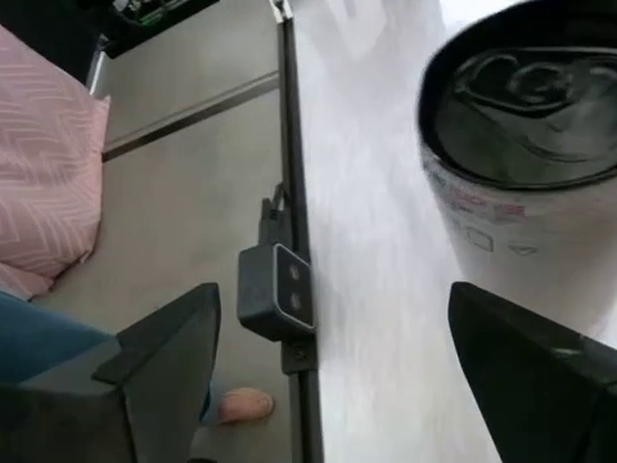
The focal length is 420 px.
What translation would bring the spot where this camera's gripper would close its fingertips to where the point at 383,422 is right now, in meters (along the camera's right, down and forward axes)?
(0.032, 0.083, 0.115)

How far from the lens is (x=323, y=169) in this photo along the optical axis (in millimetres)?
323

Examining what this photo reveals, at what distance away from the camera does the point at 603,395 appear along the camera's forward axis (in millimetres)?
65

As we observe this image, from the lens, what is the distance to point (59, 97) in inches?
78.09

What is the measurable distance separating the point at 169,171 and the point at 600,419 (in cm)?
189.8

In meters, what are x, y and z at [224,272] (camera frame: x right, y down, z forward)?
(-0.287, 0.137, 1.427)

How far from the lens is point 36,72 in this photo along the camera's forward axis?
6.263 feet

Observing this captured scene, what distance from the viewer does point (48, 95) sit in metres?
1.922

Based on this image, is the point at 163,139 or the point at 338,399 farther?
the point at 163,139

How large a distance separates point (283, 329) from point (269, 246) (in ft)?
0.159

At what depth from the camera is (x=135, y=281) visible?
1.601 metres

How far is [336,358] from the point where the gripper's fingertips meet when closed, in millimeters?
153

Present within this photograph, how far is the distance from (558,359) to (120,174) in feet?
7.082

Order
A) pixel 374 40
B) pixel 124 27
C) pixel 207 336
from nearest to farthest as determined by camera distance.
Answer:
pixel 207 336
pixel 374 40
pixel 124 27

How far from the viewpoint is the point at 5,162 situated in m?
1.626

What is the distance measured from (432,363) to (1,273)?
6.064 ft

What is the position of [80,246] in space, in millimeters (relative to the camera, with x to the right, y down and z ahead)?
(-971, 63, 1763)

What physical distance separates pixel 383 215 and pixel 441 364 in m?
0.101

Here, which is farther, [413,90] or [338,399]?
[413,90]

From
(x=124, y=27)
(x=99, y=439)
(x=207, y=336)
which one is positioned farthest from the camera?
(x=124, y=27)

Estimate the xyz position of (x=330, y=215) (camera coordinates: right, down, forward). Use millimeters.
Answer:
(16, -11, 300)

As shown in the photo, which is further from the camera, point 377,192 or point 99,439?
point 377,192

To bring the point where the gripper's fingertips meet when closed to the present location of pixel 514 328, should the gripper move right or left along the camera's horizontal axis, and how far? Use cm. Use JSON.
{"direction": "right", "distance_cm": 3.4}

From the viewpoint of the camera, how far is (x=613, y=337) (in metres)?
0.198

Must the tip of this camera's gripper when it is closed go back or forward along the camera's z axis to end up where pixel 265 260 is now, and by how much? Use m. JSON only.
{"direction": "forward", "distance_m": 0.132}

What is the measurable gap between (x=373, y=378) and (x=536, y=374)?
16.7 cm

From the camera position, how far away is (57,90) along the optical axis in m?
1.979
